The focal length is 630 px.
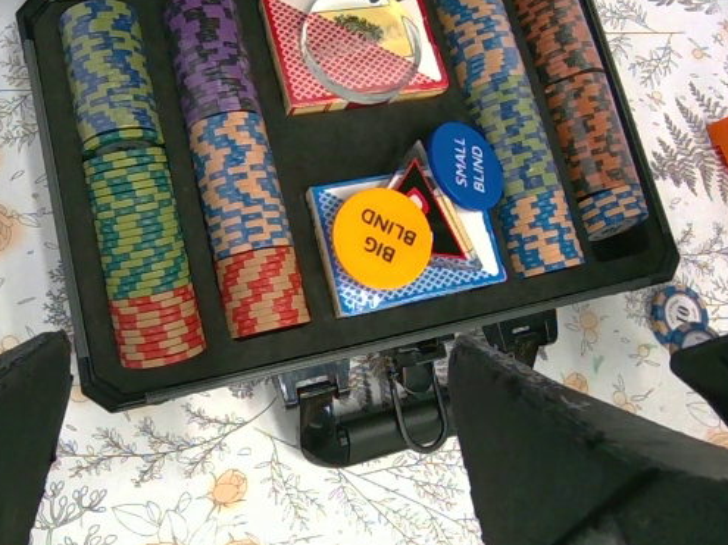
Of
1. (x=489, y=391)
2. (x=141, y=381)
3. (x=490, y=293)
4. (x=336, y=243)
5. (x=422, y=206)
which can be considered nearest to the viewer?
(x=489, y=391)

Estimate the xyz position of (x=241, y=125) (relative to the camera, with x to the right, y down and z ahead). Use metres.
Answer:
(-0.058, -0.069, 0.293)

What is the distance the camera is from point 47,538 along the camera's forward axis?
28.9cm

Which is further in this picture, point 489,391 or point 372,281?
point 372,281

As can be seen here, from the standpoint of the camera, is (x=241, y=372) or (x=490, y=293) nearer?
(x=241, y=372)

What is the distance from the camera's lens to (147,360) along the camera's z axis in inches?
10.37

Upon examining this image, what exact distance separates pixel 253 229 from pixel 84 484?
0.155 meters

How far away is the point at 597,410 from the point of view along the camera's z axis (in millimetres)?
103

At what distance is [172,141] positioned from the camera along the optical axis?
29.5cm

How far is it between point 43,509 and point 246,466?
0.104 meters

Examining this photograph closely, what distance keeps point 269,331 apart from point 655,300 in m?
0.278

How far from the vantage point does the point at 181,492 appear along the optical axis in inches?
12.46

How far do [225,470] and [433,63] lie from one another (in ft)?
0.797

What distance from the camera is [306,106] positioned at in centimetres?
31.9

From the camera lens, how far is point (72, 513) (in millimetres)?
296

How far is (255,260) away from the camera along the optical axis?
11.17 inches

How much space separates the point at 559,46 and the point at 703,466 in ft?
1.112

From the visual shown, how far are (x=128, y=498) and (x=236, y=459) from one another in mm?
58

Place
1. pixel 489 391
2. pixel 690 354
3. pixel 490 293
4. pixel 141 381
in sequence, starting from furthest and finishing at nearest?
pixel 690 354
pixel 490 293
pixel 141 381
pixel 489 391

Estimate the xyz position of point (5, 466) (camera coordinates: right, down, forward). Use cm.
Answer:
(-6.3, 3.4, 10.3)

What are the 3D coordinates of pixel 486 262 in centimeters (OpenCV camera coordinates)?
(5.9, -0.5, 33.0)

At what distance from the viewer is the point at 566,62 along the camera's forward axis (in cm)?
37.3

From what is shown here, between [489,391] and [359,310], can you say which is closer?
[489,391]
